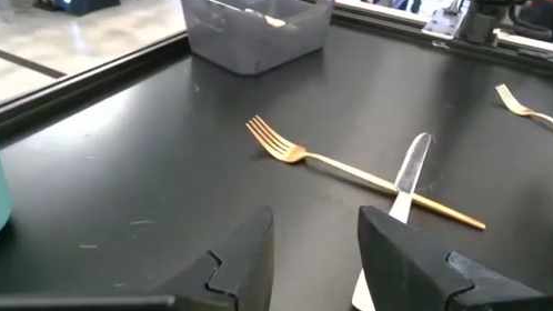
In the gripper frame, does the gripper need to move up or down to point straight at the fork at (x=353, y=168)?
down
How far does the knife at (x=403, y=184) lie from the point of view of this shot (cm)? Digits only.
31.2
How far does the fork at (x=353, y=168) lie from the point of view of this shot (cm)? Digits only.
32.2
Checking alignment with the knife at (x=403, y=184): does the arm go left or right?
right
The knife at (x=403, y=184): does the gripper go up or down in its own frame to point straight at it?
down
